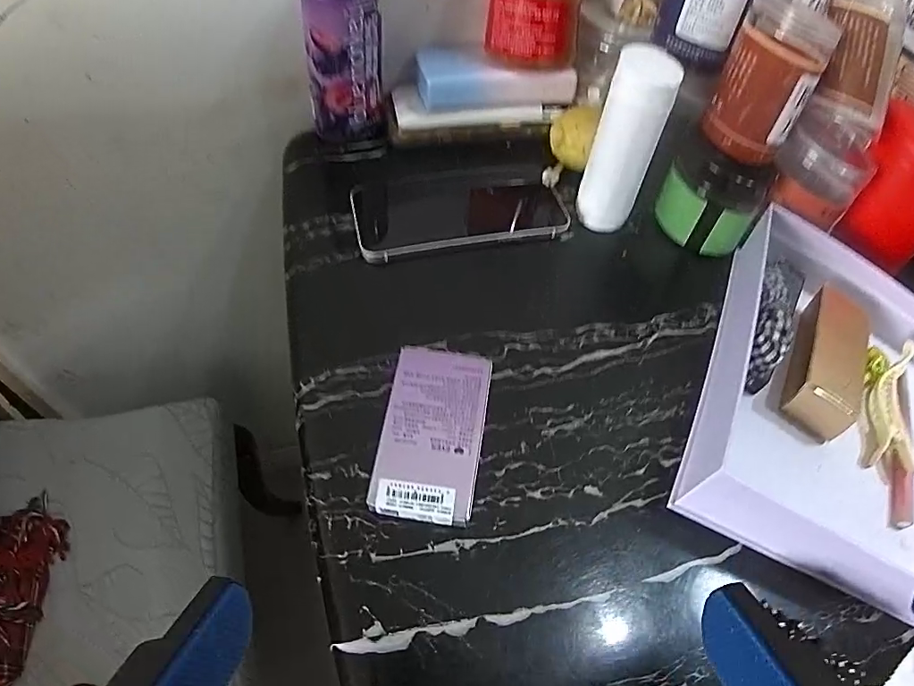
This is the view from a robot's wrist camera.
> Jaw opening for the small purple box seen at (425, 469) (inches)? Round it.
2 inches
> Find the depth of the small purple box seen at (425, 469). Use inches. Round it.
10 inches
